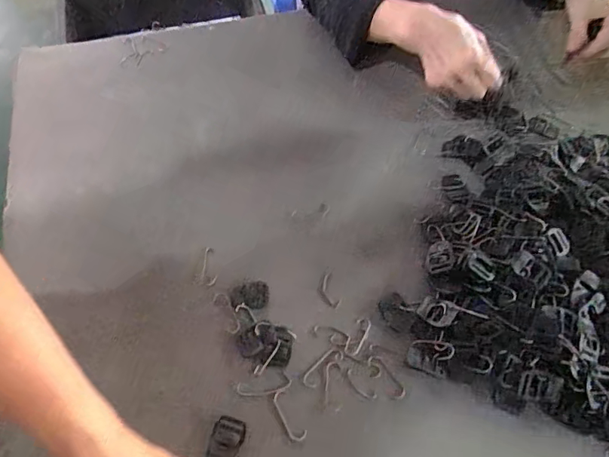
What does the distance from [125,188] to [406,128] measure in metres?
0.352

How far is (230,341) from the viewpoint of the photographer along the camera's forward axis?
46.7cm

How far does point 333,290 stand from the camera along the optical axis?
498mm

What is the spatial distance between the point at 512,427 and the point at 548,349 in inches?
3.06

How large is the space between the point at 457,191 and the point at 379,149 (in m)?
0.116

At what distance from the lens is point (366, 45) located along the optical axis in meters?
0.670

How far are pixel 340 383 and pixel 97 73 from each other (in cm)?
50.5

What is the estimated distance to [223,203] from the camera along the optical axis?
0.569 metres

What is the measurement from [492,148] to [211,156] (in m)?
0.348

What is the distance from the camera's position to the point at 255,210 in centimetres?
57.1

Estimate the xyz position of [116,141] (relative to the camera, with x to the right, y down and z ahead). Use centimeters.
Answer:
(-23.3, -10.8, 59.7)

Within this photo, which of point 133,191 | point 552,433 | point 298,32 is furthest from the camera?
point 298,32

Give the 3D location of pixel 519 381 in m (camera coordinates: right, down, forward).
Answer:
(0.197, 0.141, 0.442)

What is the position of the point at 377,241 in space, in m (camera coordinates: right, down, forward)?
(0.081, 0.015, 0.535)

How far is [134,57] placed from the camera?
2.189ft

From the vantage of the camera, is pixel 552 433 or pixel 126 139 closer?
pixel 552 433

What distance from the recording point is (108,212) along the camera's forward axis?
0.550 meters

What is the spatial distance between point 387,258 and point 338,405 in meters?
0.164

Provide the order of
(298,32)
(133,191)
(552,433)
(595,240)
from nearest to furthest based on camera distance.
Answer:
(552,433), (595,240), (133,191), (298,32)

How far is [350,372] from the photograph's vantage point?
45.5 centimetres

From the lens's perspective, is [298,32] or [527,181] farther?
[298,32]

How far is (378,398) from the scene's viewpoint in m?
0.443

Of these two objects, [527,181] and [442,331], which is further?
[527,181]
